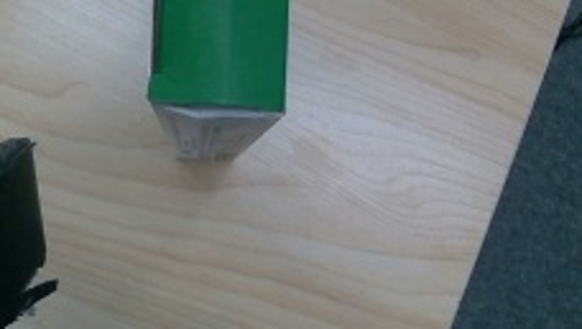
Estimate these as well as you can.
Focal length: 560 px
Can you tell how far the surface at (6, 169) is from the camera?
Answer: Approx. 78 mm
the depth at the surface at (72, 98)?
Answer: Approx. 236 mm
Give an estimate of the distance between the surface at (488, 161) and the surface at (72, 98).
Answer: Approx. 196 mm
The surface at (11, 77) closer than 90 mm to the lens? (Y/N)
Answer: N
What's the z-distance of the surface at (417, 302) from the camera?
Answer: Approx. 262 mm
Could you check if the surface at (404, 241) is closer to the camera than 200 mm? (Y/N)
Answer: N
